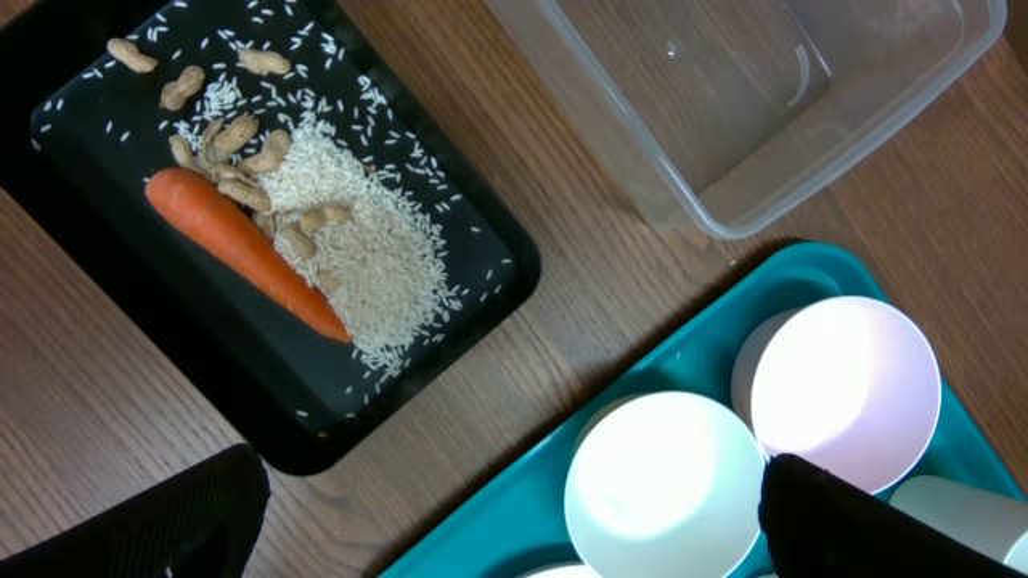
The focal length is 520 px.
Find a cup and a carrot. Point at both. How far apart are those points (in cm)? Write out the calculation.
Cup: pixel (837, 379), depth ~ 33.3 cm
Carrot: pixel (201, 214), depth ~ 27.8 cm
Difference across the image ~ 38.9 cm
Depth difference = 33.3 - 27.8 = 5.5 cm
Total distance = sqrt(difference across the image**2 + depth difference**2) = sqrt(38.9**2 + 5.5**2) = 39.3 cm
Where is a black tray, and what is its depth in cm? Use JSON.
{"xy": [262, 366], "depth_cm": 31.0}
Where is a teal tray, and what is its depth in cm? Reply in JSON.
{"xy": [501, 538], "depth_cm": 33.0}
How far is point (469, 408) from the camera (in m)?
0.328
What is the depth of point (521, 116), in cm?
32.1
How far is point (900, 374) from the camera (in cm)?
31.5
